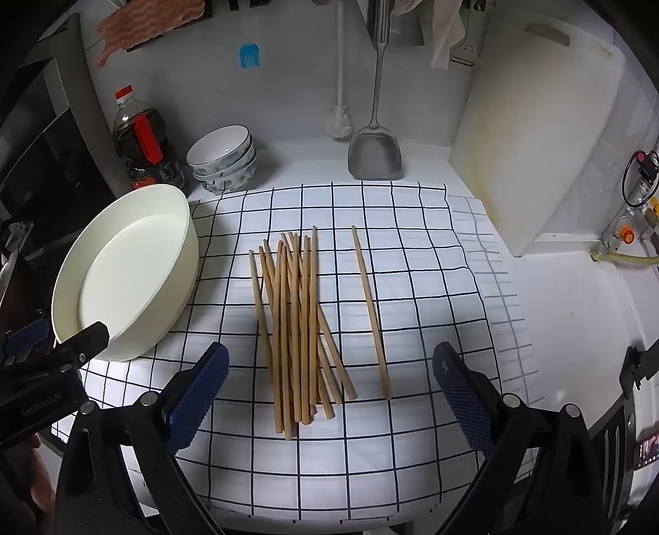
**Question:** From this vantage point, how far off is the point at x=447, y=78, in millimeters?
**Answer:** Approximately 321 millimeters.

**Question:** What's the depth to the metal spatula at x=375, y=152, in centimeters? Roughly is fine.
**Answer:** Close to 38 centimeters.

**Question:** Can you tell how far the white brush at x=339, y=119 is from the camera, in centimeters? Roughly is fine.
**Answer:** 39 centimeters from the camera.

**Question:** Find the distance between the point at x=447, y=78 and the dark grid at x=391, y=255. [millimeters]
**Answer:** approx 370 millimeters

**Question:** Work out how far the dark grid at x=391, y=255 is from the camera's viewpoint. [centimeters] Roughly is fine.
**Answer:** Estimated at 34 centimeters.

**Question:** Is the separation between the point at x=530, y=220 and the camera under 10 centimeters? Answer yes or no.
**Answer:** no

